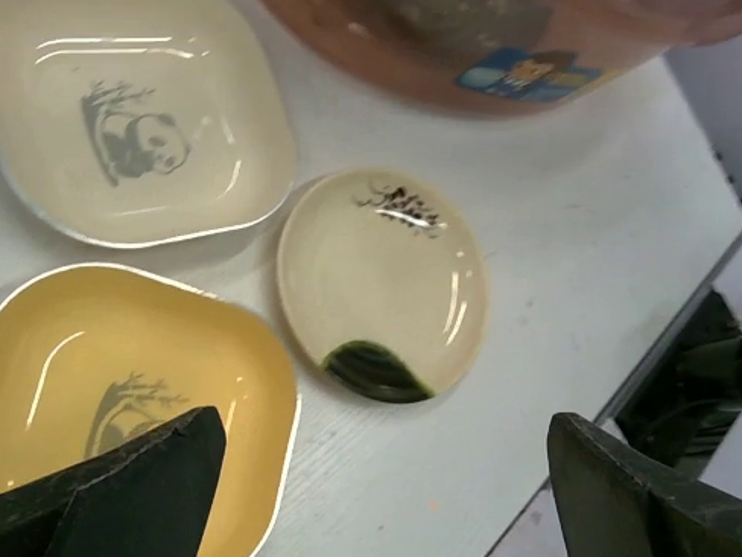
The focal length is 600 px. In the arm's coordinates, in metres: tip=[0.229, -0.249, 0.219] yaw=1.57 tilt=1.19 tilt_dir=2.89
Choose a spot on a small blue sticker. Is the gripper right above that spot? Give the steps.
Small blue sticker: at (514, 73)
Spot straight below the gripper: (196, 462)
Error right in the picture ≈ 0.154 m
Error up in the picture ≈ 0.242 m
Picture right, in the arm's axes = (cos(yaw), sin(yaw)) = (cos(1.57), sin(1.57)) = (0.001, 1.000)
Picture up, in the arm's axes = (-sin(yaw), cos(yaw)) = (-1.000, 0.001)
Move = error right × picture right + error up × picture up = 0.154 × (0.001, 1.000) + 0.242 × (-1.000, 0.001) = (-0.242, 0.154) m
Goal = tip + move = (0.229, -0.249) + (-0.242, 0.154) = (-0.013, -0.095) m
Length of the move = √((-0.242)² + 0.154²) = 0.287 m
Lined up (within 0.02 m)? 0.287 ≥ 0.02, so no
